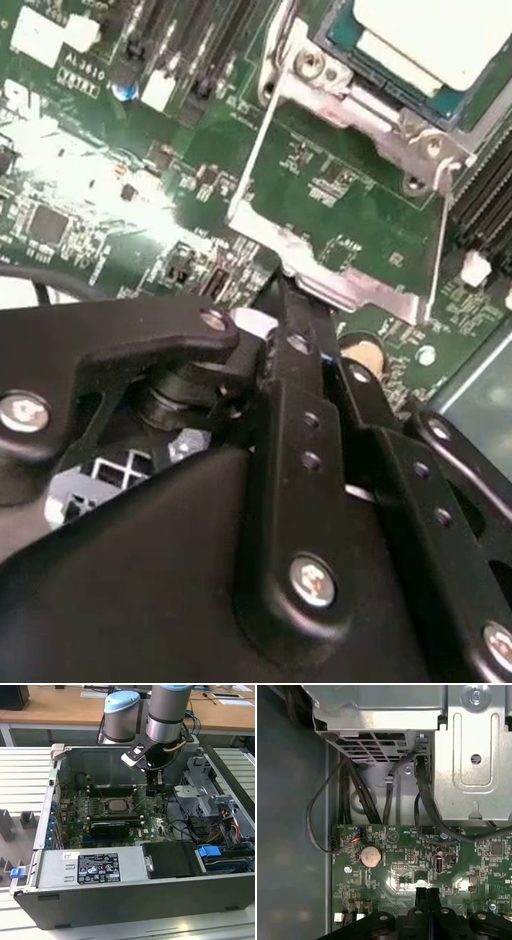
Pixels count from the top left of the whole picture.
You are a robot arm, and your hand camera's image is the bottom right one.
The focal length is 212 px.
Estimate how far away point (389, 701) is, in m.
0.124
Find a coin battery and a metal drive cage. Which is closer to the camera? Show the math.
Coin battery: pixel (371, 856), depth ~ 20.1 cm
Metal drive cage: pixel (475, 764), depth ~ 12.3 cm
Comparison: 12.3 < 20.1
Closer to the camera: metal drive cage
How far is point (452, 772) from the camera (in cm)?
12.3
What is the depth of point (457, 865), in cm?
20.6
